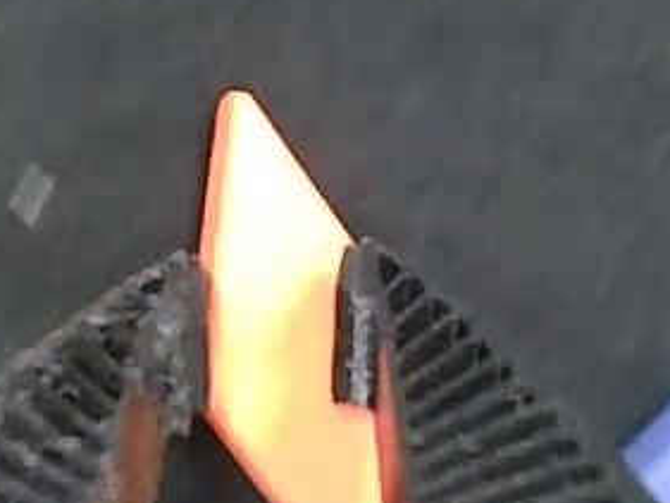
Operator: Is pixel 311,110 at less than 300 millimetres from the camera?
Robot: yes
Operator: Guess how far pixel 184,156 is from the lens. Answer in millimetres. Roughly is fine. Reply in plain English.
Robot: Somewhere near 137 millimetres.
Operator: What is the depth value of pixel 578,270? Answer in millimetres. Roughly is fine. Reply in plain English.
Robot: Close to 156 millimetres.
Operator: Please tell me the depth of pixel 308,287 as seen from the camera. Answer in millimetres. Roughly is fine. Reply in plain English.
Robot: The depth is 135 millimetres.
Operator: Does pixel 51,408 appear closer to the camera than pixel 139,48 in this picture?
Robot: yes
Operator: Distance from camera to pixel 537,301: does it exceed 400 millimetres?
Robot: no
